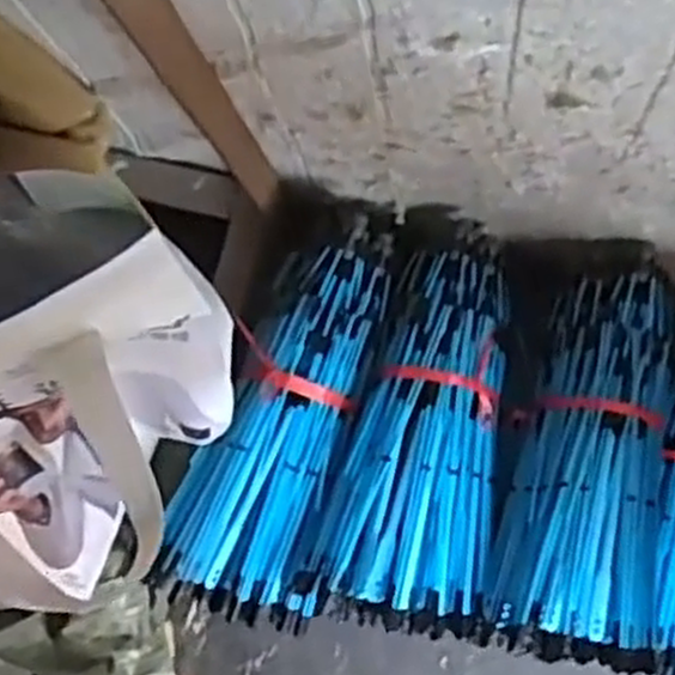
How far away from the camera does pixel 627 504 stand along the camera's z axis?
665 mm

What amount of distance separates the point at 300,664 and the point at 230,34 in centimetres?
57.0

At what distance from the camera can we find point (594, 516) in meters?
0.666

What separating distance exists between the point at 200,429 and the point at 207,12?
0.939 ft

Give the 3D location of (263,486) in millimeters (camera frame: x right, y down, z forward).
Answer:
(-53, 112, 728)

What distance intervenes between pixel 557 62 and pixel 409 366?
0.977ft

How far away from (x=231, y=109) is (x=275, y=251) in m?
0.172

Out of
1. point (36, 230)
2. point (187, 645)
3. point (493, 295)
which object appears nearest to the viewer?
point (36, 230)

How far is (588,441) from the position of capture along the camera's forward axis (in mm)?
680

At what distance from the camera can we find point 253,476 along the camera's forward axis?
72.9 cm

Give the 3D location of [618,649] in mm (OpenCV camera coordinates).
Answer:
(195, 216, 646)

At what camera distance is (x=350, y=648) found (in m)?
0.881

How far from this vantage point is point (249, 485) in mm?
728

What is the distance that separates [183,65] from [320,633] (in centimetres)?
53.4

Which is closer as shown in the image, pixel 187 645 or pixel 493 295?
pixel 493 295

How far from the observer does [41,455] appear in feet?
1.959

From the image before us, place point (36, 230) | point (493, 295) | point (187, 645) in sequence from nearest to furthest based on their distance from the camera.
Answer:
point (36, 230) → point (493, 295) → point (187, 645)

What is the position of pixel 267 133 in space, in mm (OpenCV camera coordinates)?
(-50, -154, 726)

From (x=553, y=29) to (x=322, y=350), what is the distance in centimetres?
34.6

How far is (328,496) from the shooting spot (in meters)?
0.734

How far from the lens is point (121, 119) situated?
837 millimetres

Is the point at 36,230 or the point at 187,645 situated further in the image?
the point at 187,645
